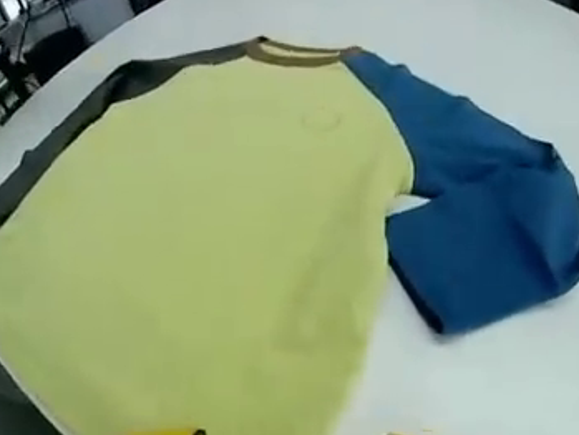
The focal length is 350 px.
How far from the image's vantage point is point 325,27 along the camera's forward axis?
430 millimetres

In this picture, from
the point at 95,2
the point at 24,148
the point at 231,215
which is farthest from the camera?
the point at 95,2

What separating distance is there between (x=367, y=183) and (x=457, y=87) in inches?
7.20

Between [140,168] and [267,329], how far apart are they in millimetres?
188

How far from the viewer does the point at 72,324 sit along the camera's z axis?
0.655 feet

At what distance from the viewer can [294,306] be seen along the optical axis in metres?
0.189

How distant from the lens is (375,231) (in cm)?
20.7

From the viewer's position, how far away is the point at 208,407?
0.159m

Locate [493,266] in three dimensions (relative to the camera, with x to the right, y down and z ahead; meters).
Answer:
(0.124, 0.025, 0.185)

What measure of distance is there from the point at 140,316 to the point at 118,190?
0.125 meters

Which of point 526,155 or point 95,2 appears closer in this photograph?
point 526,155

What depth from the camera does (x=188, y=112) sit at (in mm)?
325

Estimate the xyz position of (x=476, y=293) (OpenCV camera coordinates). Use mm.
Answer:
(108, 40, 177)

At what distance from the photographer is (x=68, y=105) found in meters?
0.422

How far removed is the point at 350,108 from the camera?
29.4 cm

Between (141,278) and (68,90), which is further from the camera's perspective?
(68,90)

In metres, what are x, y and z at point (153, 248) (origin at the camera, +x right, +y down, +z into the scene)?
(-0.094, 0.019, 0.228)

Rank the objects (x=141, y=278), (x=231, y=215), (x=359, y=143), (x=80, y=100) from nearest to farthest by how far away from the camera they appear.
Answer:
(x=141, y=278)
(x=231, y=215)
(x=359, y=143)
(x=80, y=100)

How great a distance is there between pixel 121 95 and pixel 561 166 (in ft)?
1.498

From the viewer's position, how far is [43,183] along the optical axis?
30.3cm

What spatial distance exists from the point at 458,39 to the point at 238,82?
302 mm

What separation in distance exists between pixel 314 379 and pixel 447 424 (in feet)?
0.242

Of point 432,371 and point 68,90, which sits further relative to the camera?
point 68,90
